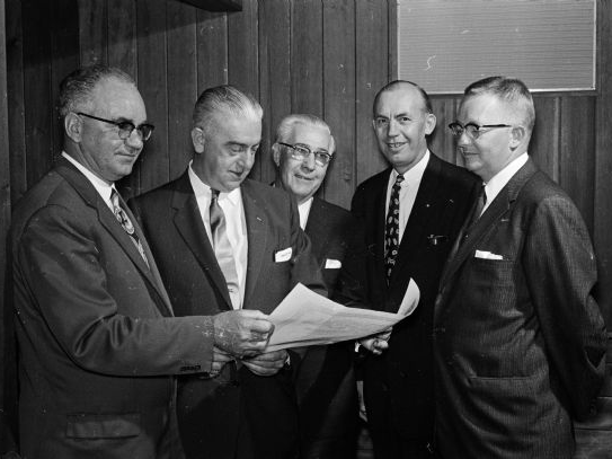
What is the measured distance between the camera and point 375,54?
3.82 metres

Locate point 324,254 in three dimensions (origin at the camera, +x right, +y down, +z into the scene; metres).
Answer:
(0.07, 0.10, 2.98)

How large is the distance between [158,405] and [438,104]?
7.37 feet

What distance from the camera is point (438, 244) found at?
9.72 feet

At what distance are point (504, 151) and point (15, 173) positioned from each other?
2895 millimetres

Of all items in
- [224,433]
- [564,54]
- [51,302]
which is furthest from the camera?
[564,54]

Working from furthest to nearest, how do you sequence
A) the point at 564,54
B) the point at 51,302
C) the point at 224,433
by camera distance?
the point at 564,54
the point at 224,433
the point at 51,302

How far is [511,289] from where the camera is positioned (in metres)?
2.37

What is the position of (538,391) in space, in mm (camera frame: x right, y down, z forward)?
(707, 494, 2362)

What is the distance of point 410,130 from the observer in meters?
3.20

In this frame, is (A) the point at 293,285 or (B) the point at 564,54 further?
(B) the point at 564,54

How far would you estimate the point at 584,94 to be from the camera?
11.9 feet

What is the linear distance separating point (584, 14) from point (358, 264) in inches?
66.9

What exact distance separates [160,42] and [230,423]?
2320 mm

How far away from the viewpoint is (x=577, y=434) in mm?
3655

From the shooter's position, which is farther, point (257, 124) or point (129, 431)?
point (257, 124)

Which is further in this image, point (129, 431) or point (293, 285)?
point (293, 285)

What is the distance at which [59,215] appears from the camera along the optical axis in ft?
6.30

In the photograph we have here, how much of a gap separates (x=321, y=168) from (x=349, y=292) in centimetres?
57

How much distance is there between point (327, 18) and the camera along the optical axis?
385 centimetres

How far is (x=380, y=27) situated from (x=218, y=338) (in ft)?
7.44

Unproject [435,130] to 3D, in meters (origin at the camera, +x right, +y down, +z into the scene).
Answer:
(0.63, -0.49, 3.79)

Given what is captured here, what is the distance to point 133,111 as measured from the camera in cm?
223
